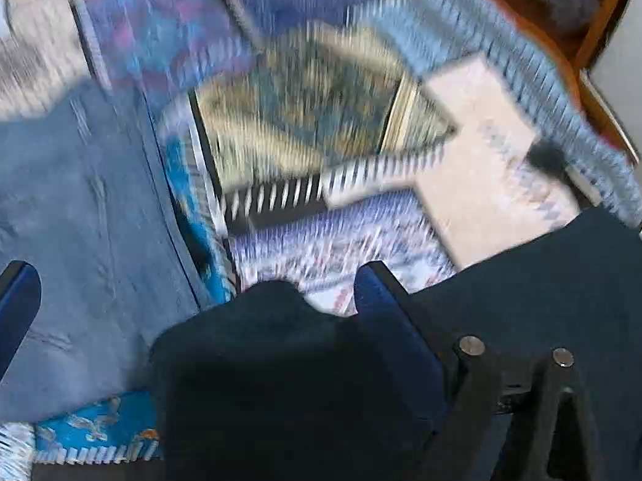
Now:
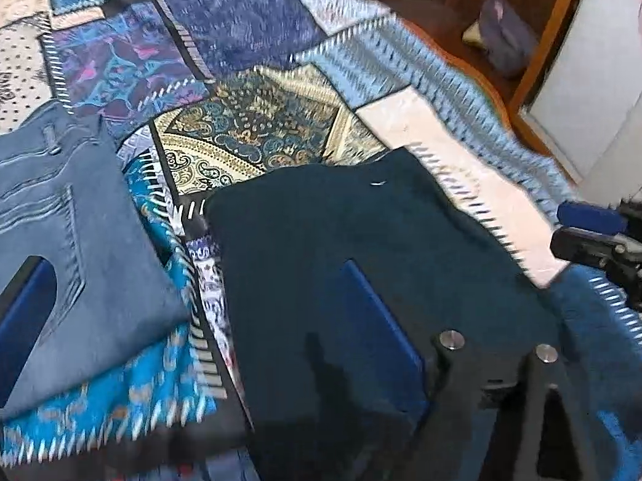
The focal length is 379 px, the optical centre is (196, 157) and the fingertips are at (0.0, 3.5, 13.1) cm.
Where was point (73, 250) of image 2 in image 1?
[104, 250]
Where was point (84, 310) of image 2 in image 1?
[114, 321]
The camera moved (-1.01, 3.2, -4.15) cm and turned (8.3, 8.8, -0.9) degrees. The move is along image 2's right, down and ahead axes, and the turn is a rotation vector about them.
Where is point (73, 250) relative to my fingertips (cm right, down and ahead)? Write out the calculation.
Match in image 1: (104, 250)
Lens distortion: small
Corrected for the turn = (104, 250) rotated by (-8.3, -8.8, 0.9) degrees = (31, 316)
Disparity in y = 316 - 250 = 66 px
Pixels from centre = 316 - 157 = 159 px
Depth = (focal length · move down - pixels from centre · move ahead) / disparity = (379 · 3.2 - 159 · (-4.15)) / 66 = (1212.8 - (-659.85)) / 66 = 1872.65 / 66 = 28.4 cm
Right of the camera ≈ -9.7 cm
Down from the camera ≈ 7.3 cm
Offset = (right, down, depth) - fingertips = (-9.7, 7.3, 28.4) - (0.0, 3.5, 13.1) = (-9.7, 3.8, 15.3) cm
Would the fingertips close on that exact spot? no
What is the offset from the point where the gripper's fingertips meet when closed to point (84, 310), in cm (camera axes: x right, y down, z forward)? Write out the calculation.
Match in image 1: (114, 321)
Lens distortion: large, but it mostly cancels out here
Corrected for the turn = (114, 321) rotated by (-8.3, -8.8, 0.9) degrees = (37, 400)
Disparity in y = 400 - 310 = 90 px
Pixels from centre = 400 - 157 = 243 px
Depth = (focal length · move down - pixels from centre · move ahead) / disparity = (379 · 3.2 - 243 · (-4.15)) / 90 = (1212.8 - (-1008.45)) / 90 = 2221.25 / 90 = 24.7 cm
Right of the camera ≈ -8.0 cm
Down from the camera ≈ 10.9 cm
Offset = (right, down, depth) - fingertips = (-8.0, 10.9, 24.7) - (0.0, 3.5, 13.1) = (-8.0, 7.4, 11.6) cm
Would the fingertips close on that exact spot? no
